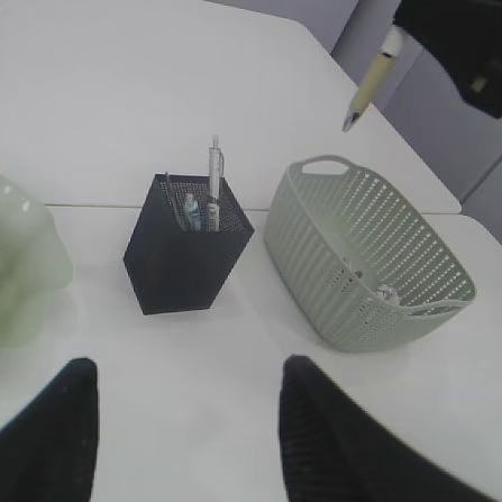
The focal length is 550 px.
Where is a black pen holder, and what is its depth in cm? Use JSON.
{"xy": [178, 266], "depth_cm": 46.4}
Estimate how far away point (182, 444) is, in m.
0.429
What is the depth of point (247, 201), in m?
0.689
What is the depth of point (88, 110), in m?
0.709
